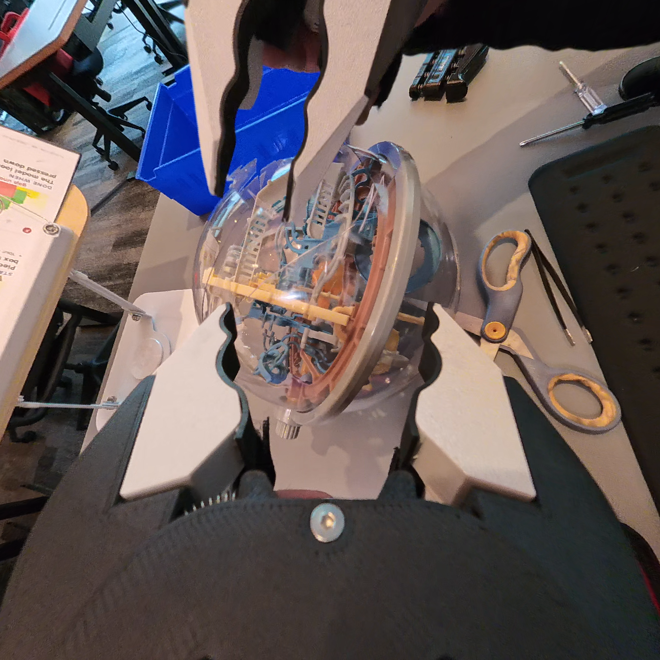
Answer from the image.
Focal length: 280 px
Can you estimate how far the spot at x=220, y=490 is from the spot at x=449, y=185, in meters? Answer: About 0.375 m.
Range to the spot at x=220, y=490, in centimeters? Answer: About 6.8 cm.
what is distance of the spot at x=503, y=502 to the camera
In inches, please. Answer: About 2.2 in.
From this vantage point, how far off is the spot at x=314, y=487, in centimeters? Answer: About 28.2 cm.
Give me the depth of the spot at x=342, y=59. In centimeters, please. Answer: About 11.2 cm.
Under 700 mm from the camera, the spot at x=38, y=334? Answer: Yes.
